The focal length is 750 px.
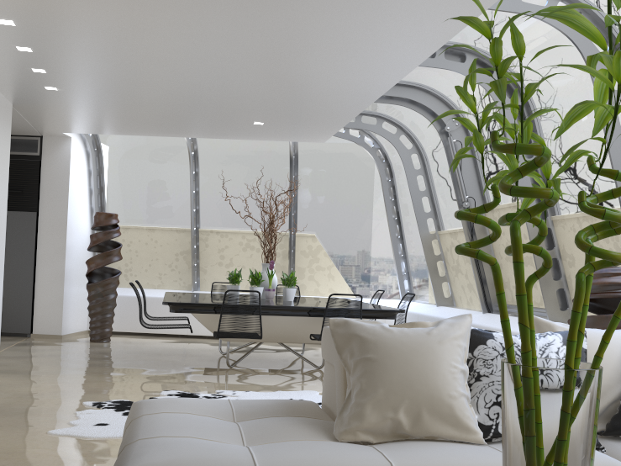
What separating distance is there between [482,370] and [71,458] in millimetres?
2508

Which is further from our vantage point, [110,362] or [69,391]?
[110,362]

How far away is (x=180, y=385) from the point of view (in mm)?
6956

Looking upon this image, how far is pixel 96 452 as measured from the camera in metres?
4.36

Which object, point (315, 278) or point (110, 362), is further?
point (315, 278)

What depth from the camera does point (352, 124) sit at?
987 cm

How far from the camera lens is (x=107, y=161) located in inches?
467

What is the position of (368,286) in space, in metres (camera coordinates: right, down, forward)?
(0.94, 0.86, 12.00)

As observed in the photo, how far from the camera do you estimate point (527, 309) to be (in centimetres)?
146

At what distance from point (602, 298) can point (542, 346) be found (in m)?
2.22

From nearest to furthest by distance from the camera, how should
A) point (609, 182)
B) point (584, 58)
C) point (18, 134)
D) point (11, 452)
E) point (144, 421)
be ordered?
1. point (144, 421)
2. point (11, 452)
3. point (584, 58)
4. point (609, 182)
5. point (18, 134)

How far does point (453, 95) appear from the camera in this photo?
8.16 m

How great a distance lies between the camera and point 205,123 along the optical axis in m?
9.37

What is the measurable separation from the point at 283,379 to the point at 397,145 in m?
3.85

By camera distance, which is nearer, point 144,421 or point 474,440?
point 474,440

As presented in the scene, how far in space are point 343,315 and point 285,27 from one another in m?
3.20

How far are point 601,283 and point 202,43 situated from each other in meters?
3.57

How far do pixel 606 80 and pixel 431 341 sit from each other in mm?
1735

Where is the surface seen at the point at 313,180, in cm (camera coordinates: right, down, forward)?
(6, -82, 1167)

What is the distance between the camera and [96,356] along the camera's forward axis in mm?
8942

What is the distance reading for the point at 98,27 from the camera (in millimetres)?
5812

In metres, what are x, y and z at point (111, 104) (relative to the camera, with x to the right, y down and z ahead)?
(-2.25, -1.44, 8.58)

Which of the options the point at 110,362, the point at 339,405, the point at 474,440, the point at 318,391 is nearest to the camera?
the point at 474,440
